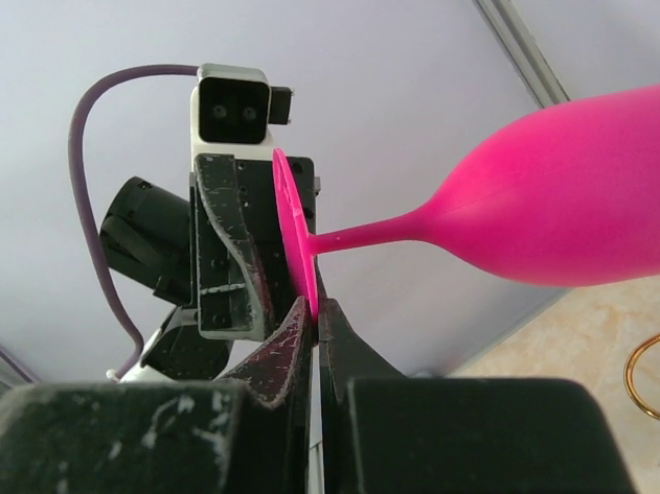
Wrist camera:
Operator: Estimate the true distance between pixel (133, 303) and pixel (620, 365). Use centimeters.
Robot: Somewhere around 75.4 centimeters.
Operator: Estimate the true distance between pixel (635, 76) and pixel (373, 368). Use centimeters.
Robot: Somewhere around 57.8 centimeters.
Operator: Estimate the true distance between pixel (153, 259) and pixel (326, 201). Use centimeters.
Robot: Somewhere around 40.0 centimeters.
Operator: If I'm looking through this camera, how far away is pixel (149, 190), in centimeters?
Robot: 29.6 centimeters, roughly.
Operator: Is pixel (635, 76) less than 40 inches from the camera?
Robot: Yes.
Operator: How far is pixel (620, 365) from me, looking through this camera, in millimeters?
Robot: Its depth is about 556 millimeters.
